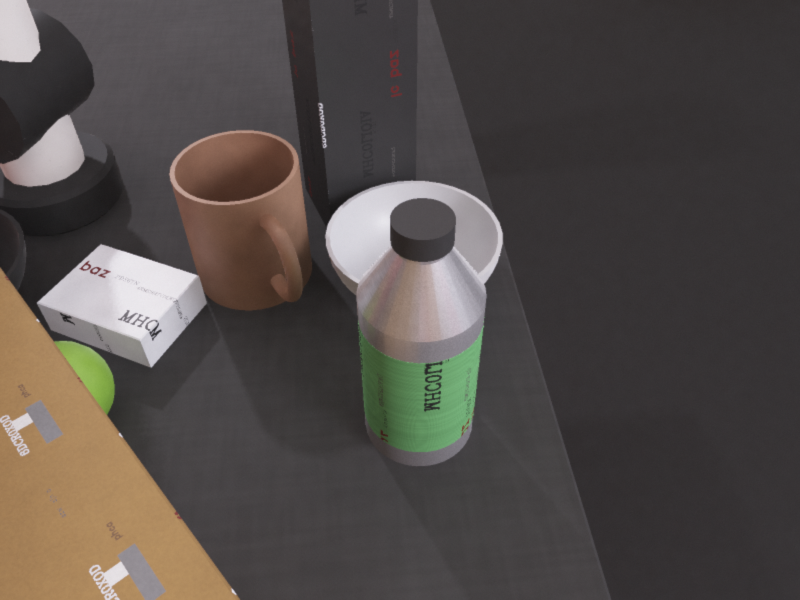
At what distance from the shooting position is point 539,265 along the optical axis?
1.452 m

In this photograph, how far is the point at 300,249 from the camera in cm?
49.4

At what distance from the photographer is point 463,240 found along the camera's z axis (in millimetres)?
525

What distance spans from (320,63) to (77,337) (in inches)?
9.53

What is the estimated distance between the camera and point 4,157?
0.510 meters

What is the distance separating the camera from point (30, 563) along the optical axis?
0.494 feet

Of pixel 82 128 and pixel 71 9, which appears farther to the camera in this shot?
pixel 71 9

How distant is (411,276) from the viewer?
328 millimetres

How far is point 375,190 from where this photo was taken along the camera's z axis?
0.522 metres

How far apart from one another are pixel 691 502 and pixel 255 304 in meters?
0.854

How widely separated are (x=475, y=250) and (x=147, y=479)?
377 mm

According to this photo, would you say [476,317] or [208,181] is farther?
[208,181]

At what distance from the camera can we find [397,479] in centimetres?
40.8

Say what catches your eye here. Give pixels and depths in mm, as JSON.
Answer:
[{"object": "box", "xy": [124, 304], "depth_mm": 467}, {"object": "bottle", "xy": [420, 338], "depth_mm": 335}]

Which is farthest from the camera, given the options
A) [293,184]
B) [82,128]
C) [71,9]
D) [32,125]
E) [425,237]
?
[71,9]

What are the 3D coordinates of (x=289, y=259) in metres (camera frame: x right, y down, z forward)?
(-0.068, -0.025, 0.438)

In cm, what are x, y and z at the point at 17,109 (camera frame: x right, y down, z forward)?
(-25.6, -12.8, 47.9)

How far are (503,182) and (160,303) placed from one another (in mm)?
1274
